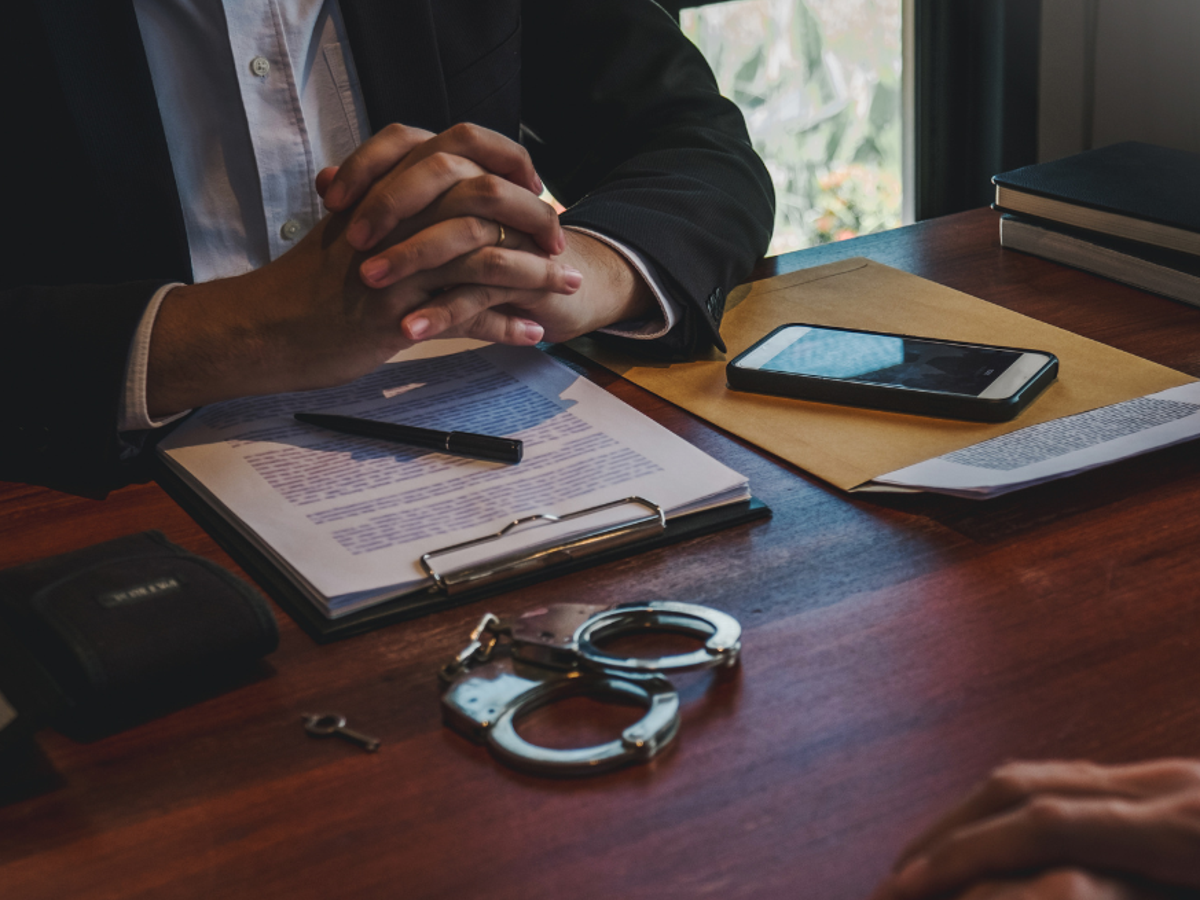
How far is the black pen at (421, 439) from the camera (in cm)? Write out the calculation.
Edges: (294, 415), (523, 453)
True size parallel to the image plane ~ 17.9 cm
Size in the image = sqrt((523 - 294)**2 + (453 - 415)**2) = 232 px
Focal length ~ 1270 px
Distance from the camera = focal length * true size / size in the image = 1270 * 17.9 / 232 = 98.0 cm
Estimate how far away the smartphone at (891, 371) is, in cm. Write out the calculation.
Edges: (739, 355), (1043, 390)
True size parallel to the image plane ~ 25.0 cm
Size in the image = sqrt((1043 - 739)**2 + (390 - 355)**2) = 306 px
Distance from the camera = focal length * true size / size in the image = 1270 * 25.0 / 306 = 103.8 cm
